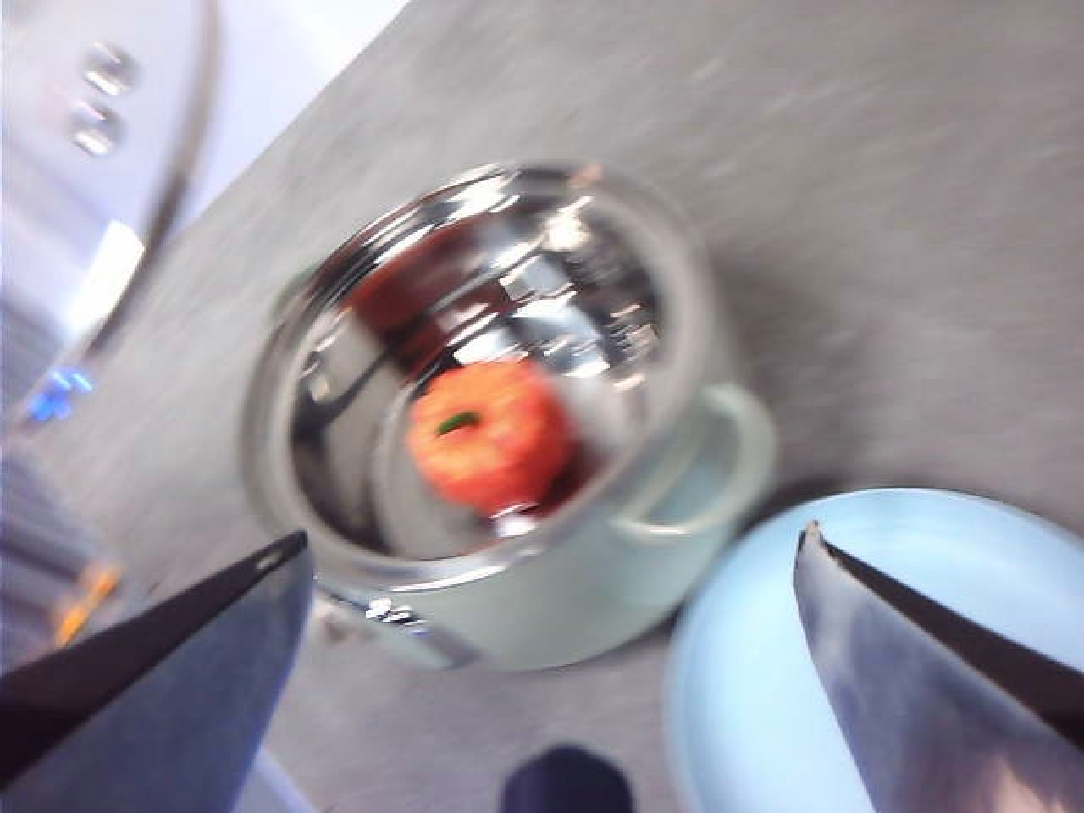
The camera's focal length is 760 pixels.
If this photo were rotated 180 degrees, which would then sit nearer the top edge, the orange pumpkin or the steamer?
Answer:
The steamer
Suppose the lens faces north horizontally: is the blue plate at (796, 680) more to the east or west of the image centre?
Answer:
East
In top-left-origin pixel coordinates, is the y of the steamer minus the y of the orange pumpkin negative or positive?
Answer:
Positive
